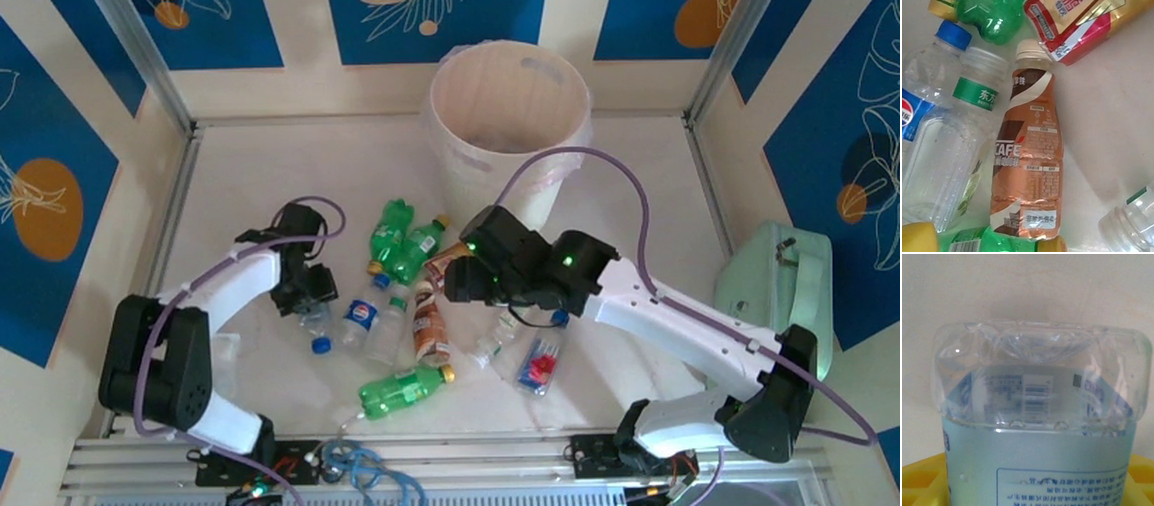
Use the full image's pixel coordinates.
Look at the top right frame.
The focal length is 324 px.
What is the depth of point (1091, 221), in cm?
28.6
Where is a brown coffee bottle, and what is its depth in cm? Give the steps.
Pixel: (1028, 167)
Endpoints: (998, 137), (1061, 141)
Apparent size = √((1061 − 998)² + (141 − 137)²) = 63 px
Actual size ≈ 5.2 cm
Distance from the camera = focal length × actual size ÷ apparent size = 324 × 5.2 ÷ 63 = 26.7 cm
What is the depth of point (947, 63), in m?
0.299
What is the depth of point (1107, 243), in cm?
23.7
